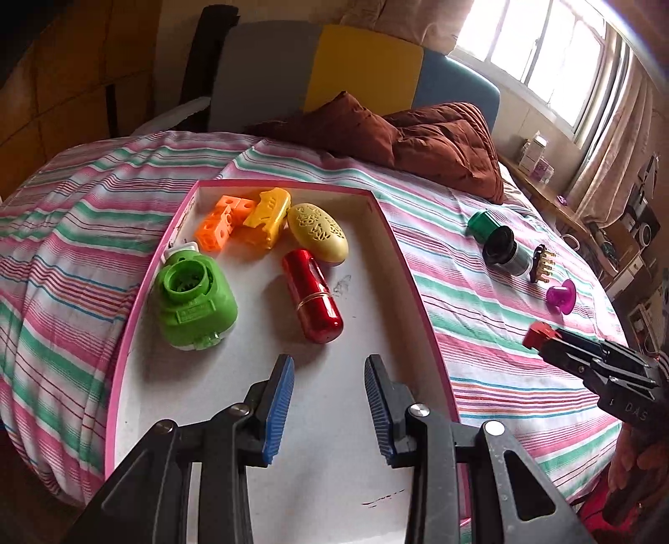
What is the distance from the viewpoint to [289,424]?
133 mm

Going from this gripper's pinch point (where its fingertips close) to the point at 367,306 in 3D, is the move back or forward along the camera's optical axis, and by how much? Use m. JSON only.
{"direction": "forward", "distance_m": 0.066}

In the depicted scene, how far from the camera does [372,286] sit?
211 mm

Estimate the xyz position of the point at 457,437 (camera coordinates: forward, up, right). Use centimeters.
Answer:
(6.4, -4.6, 4.0)

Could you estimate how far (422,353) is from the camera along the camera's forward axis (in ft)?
0.532

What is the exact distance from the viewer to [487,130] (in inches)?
18.94

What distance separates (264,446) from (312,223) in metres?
0.174

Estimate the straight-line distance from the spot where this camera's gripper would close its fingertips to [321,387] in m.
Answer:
0.032

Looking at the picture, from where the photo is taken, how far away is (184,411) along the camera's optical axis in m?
0.122

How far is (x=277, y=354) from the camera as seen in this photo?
0.523 feet

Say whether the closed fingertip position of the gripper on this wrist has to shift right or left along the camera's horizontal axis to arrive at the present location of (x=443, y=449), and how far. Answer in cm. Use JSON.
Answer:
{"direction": "right", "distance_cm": 3.2}

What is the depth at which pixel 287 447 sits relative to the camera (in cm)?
12.4

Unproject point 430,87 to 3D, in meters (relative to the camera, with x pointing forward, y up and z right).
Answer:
(0.663, 0.751, 0.373)

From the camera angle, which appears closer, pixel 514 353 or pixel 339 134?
pixel 514 353

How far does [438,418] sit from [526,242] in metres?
0.497

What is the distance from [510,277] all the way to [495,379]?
0.623ft

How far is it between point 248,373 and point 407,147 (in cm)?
42.6

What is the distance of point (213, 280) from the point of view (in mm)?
141

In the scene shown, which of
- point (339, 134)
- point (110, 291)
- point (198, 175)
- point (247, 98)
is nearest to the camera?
point (110, 291)

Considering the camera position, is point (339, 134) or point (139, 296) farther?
point (339, 134)

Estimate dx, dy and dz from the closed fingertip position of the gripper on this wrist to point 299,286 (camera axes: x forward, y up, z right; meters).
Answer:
(0.040, 0.038, -0.020)

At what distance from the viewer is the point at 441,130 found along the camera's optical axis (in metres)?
0.468

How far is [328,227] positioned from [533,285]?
33.6 centimetres

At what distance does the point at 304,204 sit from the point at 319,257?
6.3 centimetres

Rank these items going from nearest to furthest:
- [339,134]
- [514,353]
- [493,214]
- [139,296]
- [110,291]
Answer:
1. [139,296]
2. [110,291]
3. [514,353]
4. [339,134]
5. [493,214]

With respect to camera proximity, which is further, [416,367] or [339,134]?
[339,134]

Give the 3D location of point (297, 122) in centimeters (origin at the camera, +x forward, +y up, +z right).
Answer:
(35.7, 28.0, -5.1)
